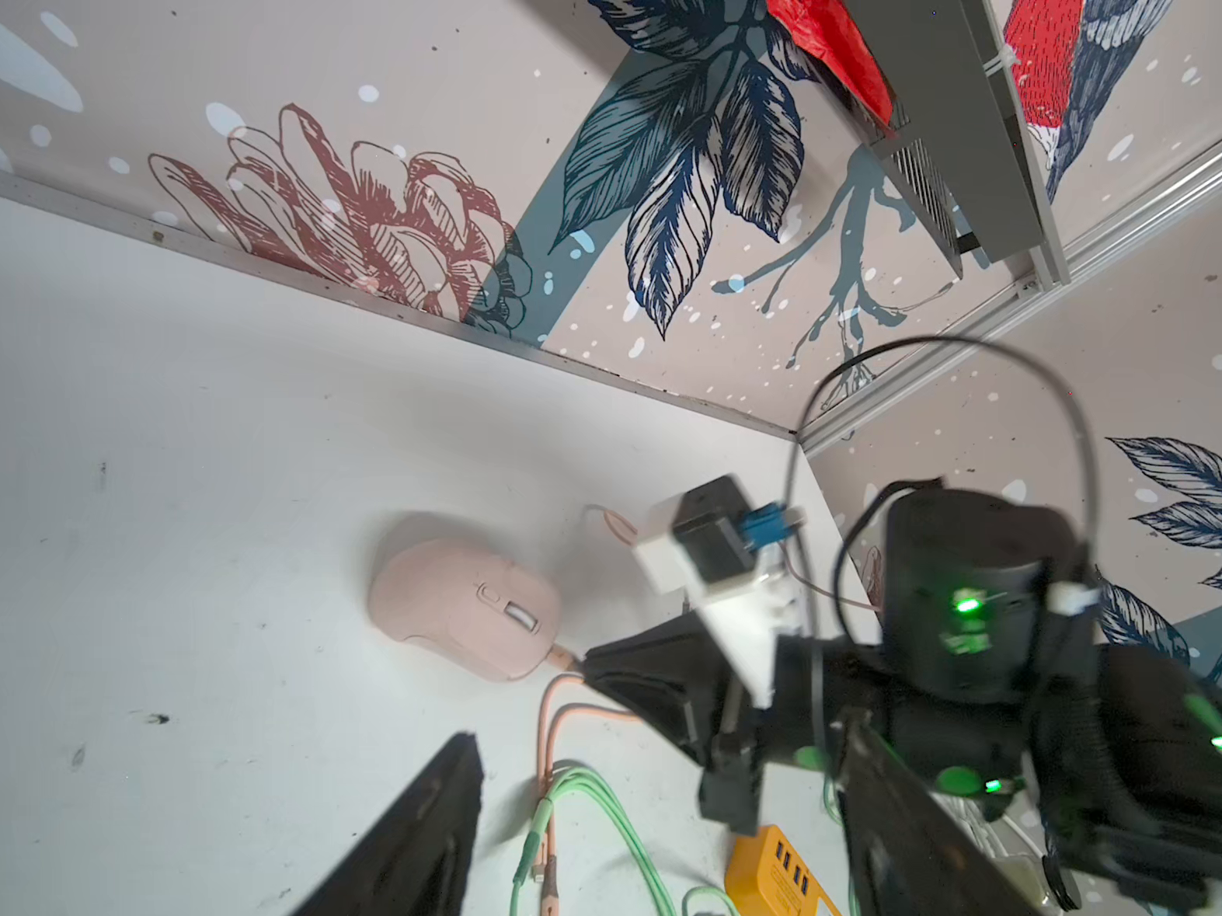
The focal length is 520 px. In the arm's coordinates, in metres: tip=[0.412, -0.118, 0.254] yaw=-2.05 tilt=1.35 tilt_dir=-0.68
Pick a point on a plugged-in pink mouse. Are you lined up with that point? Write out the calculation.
Plugged-in pink mouse: pixel (457, 600)
Where the gripper would land if lowered straight down: (276, 909)
Offset right in the image ≈ 0.015 m
Offset up in the image ≈ 0.115 m
Image right, in the arm's axes = (cos(yaw), sin(yaw)) = (cos(-2.05), sin(-2.05)) = (-0.461, -0.887)
Image up, in the arm's axes = (-sin(yaw), cos(yaw)) = (0.887, -0.461)
Move = offset right * image right + offset up * image up = 0.015 * (-0.461, -0.887) + 0.115 * (0.887, -0.461) = (0.095, -0.066) m
New position = tip + move = (0.412, -0.118) + (0.095, -0.066) = (0.507, -0.184) m
Distance to move = sqrt(0.095^2 + (-0.066)^2) = 0.116 m
Lined up (within 0.02 m)? 0.116 >= 0.02, so no
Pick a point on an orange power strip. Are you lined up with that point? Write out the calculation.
Orange power strip: pixel (773, 888)
Where the gripper would land if lowered straight down: (276, 909)
Offset right in the image ≈ 0.298 m
Offset up in the image ≈ 0.033 m
Image right, in the arm's axes = (cos(yaw), sin(yaw)) = (cos(-2.05), sin(-2.05)) = (-0.461, -0.887)
Image up, in the arm's axes = (-sin(yaw), cos(yaw)) = (0.887, -0.461)
Move = offset right * image right + offset up * image up = 0.298 * (-0.461, -0.887) + 0.033 * (0.887, -0.461) = (-0.108, -0.280) m
New position = tip + move = (0.412, -0.118) + (-0.108, -0.280) = (0.304, -0.398) m
Distance to move = sqrt((-0.108)^2 + (-0.280)^2) = 0.300 m
Lined up (within 0.02 m)? 0.300 >= 0.02, so no
